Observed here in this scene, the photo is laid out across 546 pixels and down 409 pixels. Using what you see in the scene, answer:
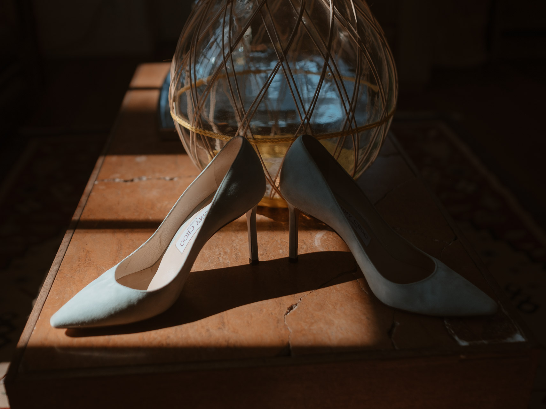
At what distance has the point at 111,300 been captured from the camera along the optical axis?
519 millimetres

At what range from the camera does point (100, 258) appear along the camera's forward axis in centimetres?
68

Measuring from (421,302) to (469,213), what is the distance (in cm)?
76

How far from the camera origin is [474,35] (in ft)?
7.86

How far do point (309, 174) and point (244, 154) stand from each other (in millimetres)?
84

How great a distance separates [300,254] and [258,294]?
4.2 inches

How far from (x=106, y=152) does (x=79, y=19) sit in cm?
183

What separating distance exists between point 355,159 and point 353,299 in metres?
0.22

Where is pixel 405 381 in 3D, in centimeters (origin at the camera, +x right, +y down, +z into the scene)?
(14, 19, 51)

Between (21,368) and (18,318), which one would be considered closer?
(21,368)

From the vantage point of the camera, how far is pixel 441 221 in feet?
2.45

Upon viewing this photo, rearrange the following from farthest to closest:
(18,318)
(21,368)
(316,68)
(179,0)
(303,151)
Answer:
(179,0) → (18,318) → (316,68) → (303,151) → (21,368)

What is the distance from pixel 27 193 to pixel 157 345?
99 cm

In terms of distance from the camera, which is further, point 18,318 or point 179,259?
point 18,318

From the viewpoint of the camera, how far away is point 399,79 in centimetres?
212

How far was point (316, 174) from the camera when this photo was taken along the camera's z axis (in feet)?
1.95

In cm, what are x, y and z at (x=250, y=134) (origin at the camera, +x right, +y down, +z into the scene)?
(-3, -10, 66)

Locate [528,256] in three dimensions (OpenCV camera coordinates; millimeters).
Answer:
(556, 113, 1047)

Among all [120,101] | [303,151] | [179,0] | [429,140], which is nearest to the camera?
[303,151]

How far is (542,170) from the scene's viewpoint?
4.76ft

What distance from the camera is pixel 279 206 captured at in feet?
2.61

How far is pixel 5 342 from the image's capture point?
835 millimetres

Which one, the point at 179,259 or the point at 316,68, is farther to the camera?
the point at 316,68
